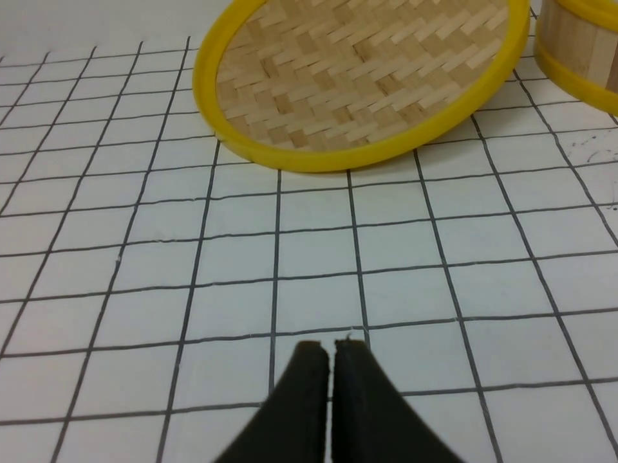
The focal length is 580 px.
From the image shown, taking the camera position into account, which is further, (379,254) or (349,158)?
(349,158)

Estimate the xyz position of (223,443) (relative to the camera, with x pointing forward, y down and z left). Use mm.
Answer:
(250, 91, 37)

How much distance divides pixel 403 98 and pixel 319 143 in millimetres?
68

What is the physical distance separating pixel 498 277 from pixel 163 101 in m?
0.316

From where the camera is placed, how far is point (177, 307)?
31.1 cm

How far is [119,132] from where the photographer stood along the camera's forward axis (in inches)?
18.04

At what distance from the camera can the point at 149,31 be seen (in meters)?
0.593

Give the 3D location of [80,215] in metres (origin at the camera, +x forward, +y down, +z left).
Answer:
(0.382, -0.011, 0.148)

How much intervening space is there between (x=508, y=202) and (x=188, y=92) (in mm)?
287

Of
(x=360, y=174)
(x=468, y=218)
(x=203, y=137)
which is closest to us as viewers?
(x=468, y=218)

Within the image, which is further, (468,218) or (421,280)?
(468,218)

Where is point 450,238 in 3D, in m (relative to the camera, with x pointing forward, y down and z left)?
(0.332, 0.004, -0.081)

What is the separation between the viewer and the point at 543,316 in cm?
28.5

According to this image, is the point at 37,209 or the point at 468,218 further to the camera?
the point at 37,209

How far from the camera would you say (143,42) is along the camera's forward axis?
587 millimetres

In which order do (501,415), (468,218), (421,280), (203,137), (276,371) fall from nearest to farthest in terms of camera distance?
1. (501,415)
2. (276,371)
3. (421,280)
4. (468,218)
5. (203,137)

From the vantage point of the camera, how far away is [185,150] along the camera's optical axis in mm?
428

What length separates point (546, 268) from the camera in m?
0.308

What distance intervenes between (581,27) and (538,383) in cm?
26.9

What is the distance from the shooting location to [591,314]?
0.283 meters

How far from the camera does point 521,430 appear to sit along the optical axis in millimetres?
242

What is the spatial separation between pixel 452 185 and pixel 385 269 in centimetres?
8.5

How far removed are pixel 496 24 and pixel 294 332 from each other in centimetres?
26.6
